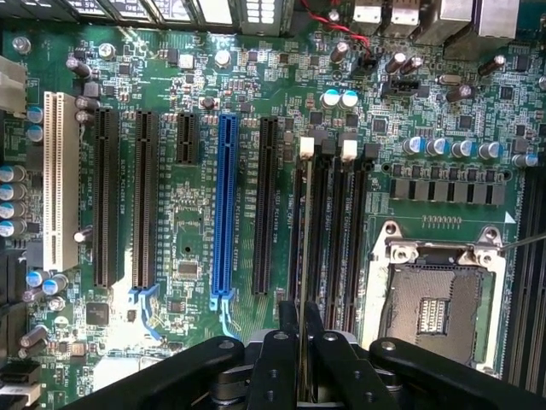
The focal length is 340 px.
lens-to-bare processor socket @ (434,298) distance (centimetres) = 18.3
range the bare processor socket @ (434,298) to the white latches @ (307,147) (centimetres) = 10.9
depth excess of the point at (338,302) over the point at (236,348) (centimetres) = 8.3
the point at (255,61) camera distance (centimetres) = 17.2
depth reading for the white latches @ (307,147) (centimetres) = 15.9
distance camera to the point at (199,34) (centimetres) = 17.0
